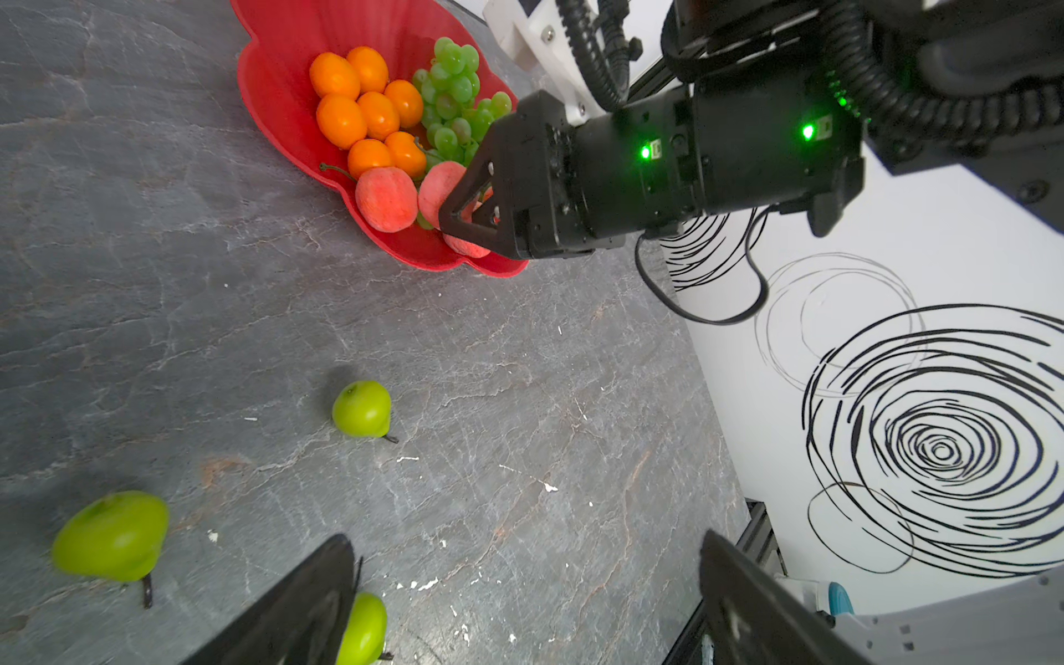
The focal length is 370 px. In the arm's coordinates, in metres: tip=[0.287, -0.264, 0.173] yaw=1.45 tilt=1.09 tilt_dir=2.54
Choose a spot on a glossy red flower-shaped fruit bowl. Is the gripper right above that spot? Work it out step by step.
Glossy red flower-shaped fruit bowl: at (293, 29)
Where the gripper would land: (322, 538)
Gap right in the image: about -0.089 m
Gap up in the image: about 0.284 m
Image right, in the arm's axes = (cos(yaw), sin(yaw)) = (cos(1.45), sin(1.45)) = (0.121, 0.993)
Image up, in the arm's axes = (-sin(yaw), cos(yaw)) = (-0.993, 0.121)
Move = gap right * image right + gap up * image up = -0.089 * (0.121, 0.993) + 0.284 * (-0.993, 0.121) = (-0.293, -0.054) m
New position = tip + move = (0.287, -0.264) + (-0.293, -0.054) = (-0.006, -0.318) m
Length of the move = sqrt((-0.293)^2 + (-0.054)^2) = 0.298 m
Lined up (within 0.02 m)? 0.298 >= 0.02, so no
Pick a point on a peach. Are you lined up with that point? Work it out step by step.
Peach: at (385, 192)
Where the gripper would land: (322, 538)
Gap right in the image: about -0.017 m (measured parallel to the ground, though from here the point appears right of the landing spot)
Gap up in the image: about 0.184 m
Image right, in the arm's axes = (cos(yaw), sin(yaw)) = (cos(1.45), sin(1.45)) = (0.121, 0.993)
Image up, in the arm's axes = (-sin(yaw), cos(yaw)) = (-0.993, 0.121)
Move = gap right * image right + gap up * image up = -0.017 * (0.121, 0.993) + 0.184 * (-0.993, 0.121) = (-0.185, 0.005) m
New position = tip + move = (0.287, -0.264) + (-0.185, 0.005) = (0.102, -0.259) m
Length of the move = sqrt((-0.185)^2 + 0.005^2) = 0.185 m
Lined up (within 0.02 m)? 0.185 >= 0.02, so no
